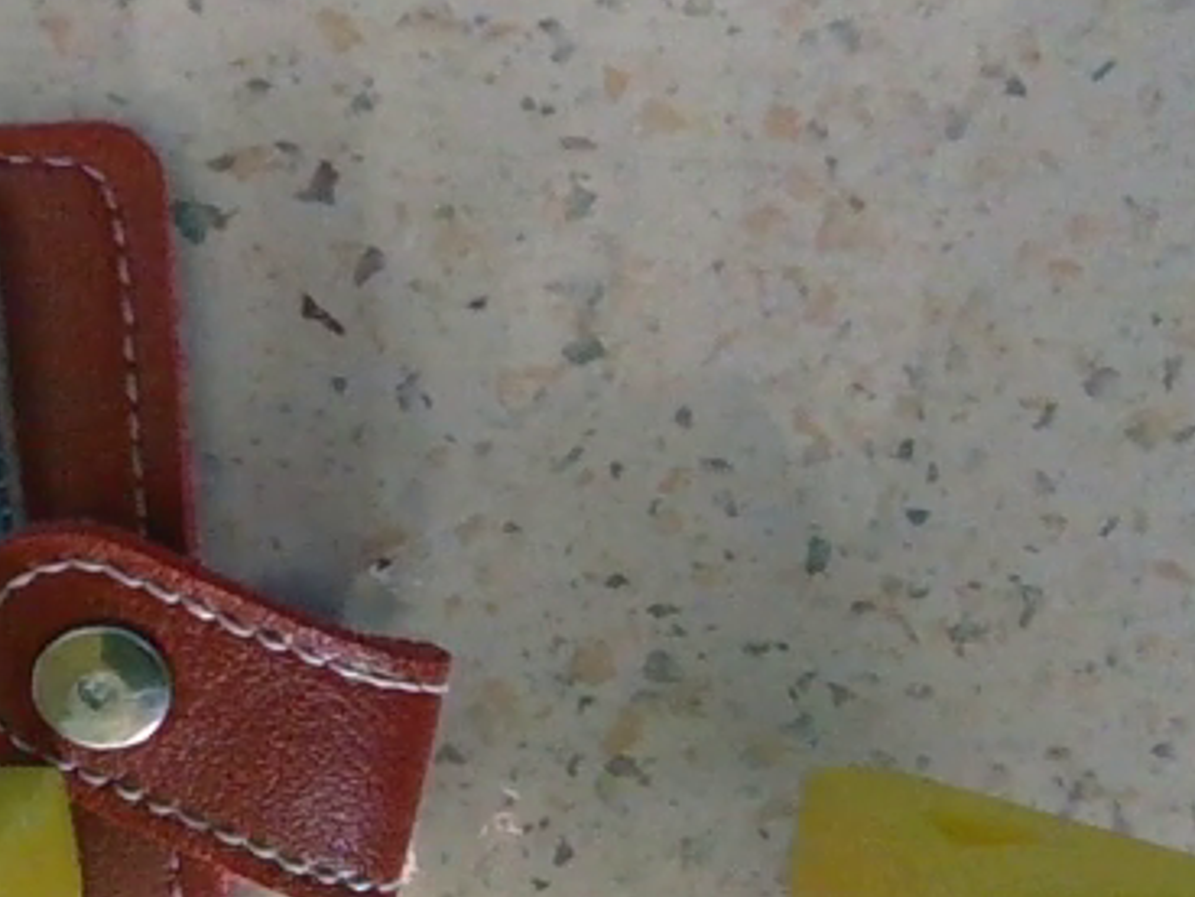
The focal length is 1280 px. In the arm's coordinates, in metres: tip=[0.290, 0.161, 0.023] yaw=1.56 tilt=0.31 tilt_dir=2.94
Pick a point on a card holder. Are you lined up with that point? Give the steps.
Card holder: at (274, 781)
Going straight down, the gripper lands at: (431, 818)
Gap right in the picture: about -0.011 m
Gap up in the picture: about 0.003 m
Picture right, in the arm's axes = (cos(yaw), sin(yaw)) = (cos(1.56), sin(1.56)) = (0.011, 1.000)
Picture up, in the arm's axes = (-sin(yaw), cos(yaw)) = (-1.000, 0.011)
Move = gap right * picture right + gap up * picture up = -0.011 * (0.011, 1.000) + 0.003 * (-1.000, 0.011) = (-0.003, -0.011) m
Target = tip + move = (0.290, 0.161) + (-0.003, -0.011) = (0.287, 0.150) m
Length of the move = sqrt((-0.003)^2 + (-0.011)^2) = 0.011 m
Lined up (within 0.02 m)? 0.011 < 0.02, so yes
